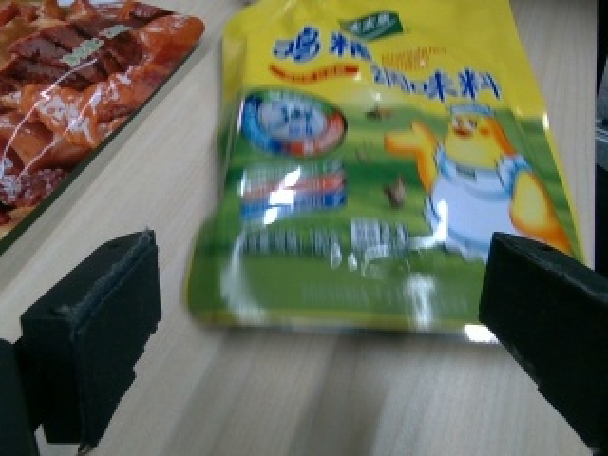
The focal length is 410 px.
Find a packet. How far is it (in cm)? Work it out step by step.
Location: (386, 143)
Edges: (227, 167), (559, 167)
Apparent size = 559 - 227 = 332 px
Real size ≈ 13.7 cm
Distance from the camera = focal length × real size / apparent size = 410 × 13.7 / 332 = 16.9 cm
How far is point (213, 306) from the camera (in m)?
0.13
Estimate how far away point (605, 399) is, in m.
0.06
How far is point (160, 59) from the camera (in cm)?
19.1
